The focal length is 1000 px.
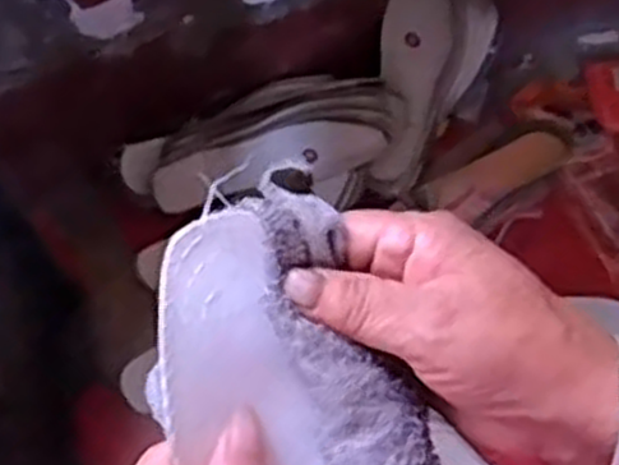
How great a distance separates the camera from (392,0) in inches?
37.74

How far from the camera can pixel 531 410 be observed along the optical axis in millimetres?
323

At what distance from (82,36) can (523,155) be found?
0.427 metres

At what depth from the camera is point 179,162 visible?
953mm

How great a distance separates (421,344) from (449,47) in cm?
67.4

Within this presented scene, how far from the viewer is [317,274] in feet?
1.120

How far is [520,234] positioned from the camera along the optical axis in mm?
925

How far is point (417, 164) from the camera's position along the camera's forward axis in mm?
986

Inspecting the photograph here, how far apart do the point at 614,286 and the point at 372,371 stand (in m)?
0.637

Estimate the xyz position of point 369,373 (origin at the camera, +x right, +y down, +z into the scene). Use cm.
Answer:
(2.1, 4.9, 33.9)

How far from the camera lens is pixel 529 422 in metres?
0.330

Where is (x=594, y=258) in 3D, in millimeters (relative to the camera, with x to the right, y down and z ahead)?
(267, 25, 918)

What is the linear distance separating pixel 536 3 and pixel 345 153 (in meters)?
0.258

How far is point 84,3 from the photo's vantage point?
83.8cm

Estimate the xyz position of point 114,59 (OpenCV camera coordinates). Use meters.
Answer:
(-0.171, -0.152, 0.900)

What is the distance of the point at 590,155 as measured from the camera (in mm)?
986

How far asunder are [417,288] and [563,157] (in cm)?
68.9

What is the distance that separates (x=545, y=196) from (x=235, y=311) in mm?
663
